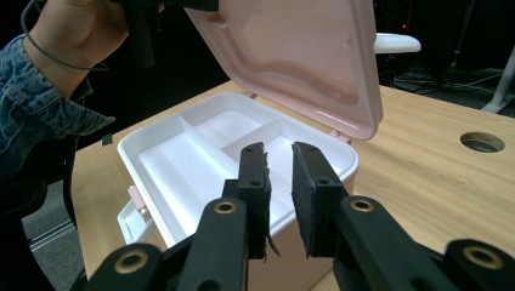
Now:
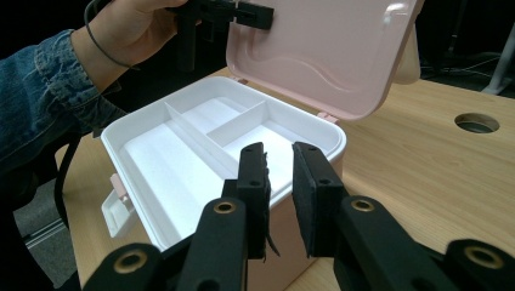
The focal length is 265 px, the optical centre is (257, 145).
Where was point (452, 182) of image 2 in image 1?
[458, 200]
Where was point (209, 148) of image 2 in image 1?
[223, 162]
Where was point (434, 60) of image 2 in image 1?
[436, 75]
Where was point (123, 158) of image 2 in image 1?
[138, 169]
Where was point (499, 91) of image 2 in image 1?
[502, 107]
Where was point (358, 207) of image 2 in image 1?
on the gripper
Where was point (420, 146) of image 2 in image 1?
[426, 163]
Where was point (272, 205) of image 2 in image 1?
[289, 222]
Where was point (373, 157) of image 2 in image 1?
[380, 173]
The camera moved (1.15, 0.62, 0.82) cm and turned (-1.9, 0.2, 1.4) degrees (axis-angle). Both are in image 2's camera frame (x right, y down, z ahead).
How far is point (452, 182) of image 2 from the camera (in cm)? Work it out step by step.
Same point in image 1: (458, 200)
Lens distortion: small
Without the rotation = (458, 200) rotated by (1.9, -0.2, -1.4) degrees = (457, 186)
Disparity in x = 457 - 452 = 5 px, too small to triangulate
Depth by eye: about 30.2 cm
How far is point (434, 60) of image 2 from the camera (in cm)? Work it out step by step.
Same point in image 1: (436, 75)
Lens distortion: small
Without the rotation = (436, 75) rotated by (1.9, -0.2, -1.4) degrees = (434, 61)
Disparity in y = 61 - 60 = 1 px, too small to triangulate
Depth by eye: about 171.2 cm
